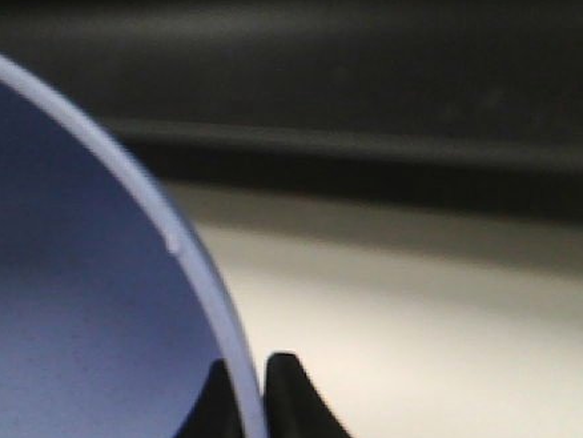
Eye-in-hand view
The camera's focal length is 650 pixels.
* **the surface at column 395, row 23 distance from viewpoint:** 30.9 cm
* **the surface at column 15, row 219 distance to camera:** 13.6 cm
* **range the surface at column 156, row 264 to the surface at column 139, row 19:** 26.3 cm
